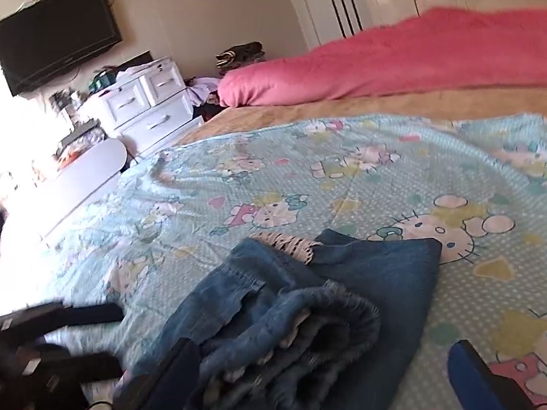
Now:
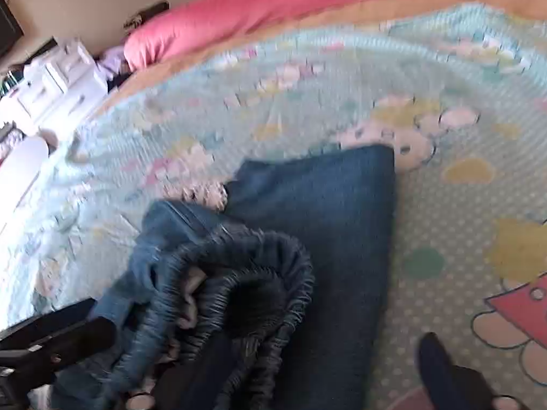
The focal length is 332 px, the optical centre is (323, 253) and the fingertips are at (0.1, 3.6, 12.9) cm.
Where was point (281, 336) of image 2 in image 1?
[340, 364]
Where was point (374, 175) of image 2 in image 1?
[424, 265]
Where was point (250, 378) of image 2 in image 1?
[308, 384]
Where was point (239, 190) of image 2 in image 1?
[323, 254]
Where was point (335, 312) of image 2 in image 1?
[375, 357]
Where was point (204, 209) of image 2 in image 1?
[292, 260]
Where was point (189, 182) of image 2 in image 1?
[277, 233]
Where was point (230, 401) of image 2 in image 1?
[296, 391]
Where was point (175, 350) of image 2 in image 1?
[269, 356]
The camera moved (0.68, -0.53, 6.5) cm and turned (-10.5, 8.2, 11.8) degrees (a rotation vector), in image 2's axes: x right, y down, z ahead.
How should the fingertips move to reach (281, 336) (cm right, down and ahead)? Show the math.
Same point in image 1: (340, 364)
Lens distortion: small
Corrected for the turn = (340, 364) rotated by (10.5, -8.2, -11.8) degrees = (308, 299)
Parallax in y = 299 − 336 = -37 px
Pixels from centre = 299 − 253 = 46 px
Depth = (focal length × move down − pixels from centre × move ahead) ÷ parallax = (332 × (-0.53) − 46 × 6.5) ÷ (-37) = (-175.96 − 299) ÷ (-37) = -474.96 ÷ (-37) = 12.8 cm
Right of the camera = (x − centre x) × depth ÷ focal length = (281 − 323) × 12.8 ÷ 332 = -1.6 cm
Down from the camera = (y − centre y) × depth ÷ focal length = (336 − 253) × 12.8 ÷ 332 = 3.2 cm
Offset = (right, down, depth) − fingertips = (-1.6, 3.2, 12.8) − (0.1, 3.6, 12.9) = (-1.7, -0.4, -0.1) cm
Between the fingers? yes
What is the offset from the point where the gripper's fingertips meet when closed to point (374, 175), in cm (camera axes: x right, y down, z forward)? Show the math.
Same point in image 1: (424, 265)
Lens distortion: too large to triangulate
Estimated depth ≈ 17.9 cm
Right of the camera ≈ 2.8 cm
Down from the camera ≈ -4.4 cm
Offset = (right, down, depth) − fingertips = (2.8, -4.4, 17.9) − (0.1, 3.6, 12.9) = (2.7, -8.0, 5.0) cm
Between the fingers? no
